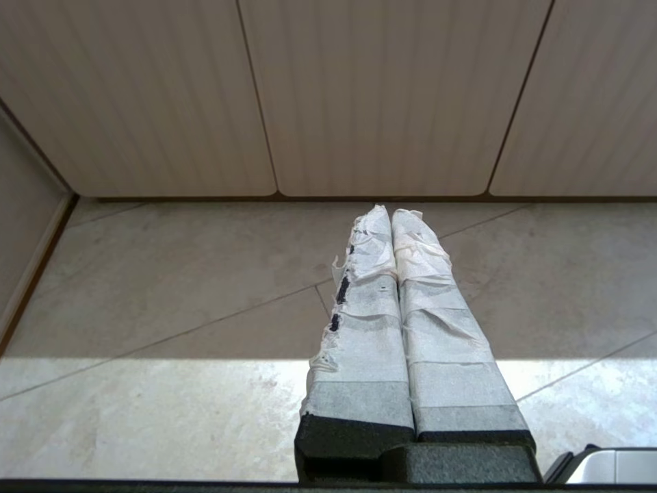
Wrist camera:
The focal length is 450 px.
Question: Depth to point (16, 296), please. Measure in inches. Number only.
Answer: 34.1

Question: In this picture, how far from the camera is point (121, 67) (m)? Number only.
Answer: 0.707

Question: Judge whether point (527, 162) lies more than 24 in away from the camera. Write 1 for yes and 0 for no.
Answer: 1

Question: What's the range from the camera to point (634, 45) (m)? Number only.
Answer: 0.631

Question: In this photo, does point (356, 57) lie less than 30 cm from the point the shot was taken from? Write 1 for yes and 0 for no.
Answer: 0

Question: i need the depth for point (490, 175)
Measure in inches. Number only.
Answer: 34.2

